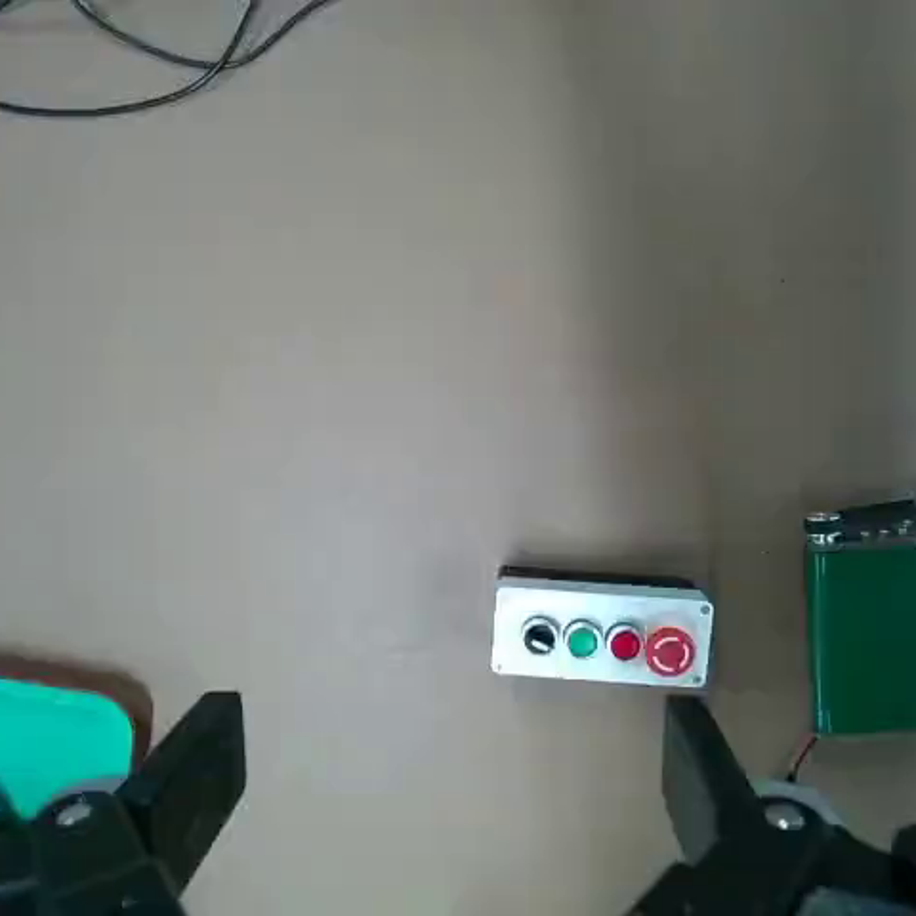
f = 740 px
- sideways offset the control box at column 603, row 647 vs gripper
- From here, 0.084m to the right.
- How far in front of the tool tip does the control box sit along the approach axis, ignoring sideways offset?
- 0.406m from the fingertips.
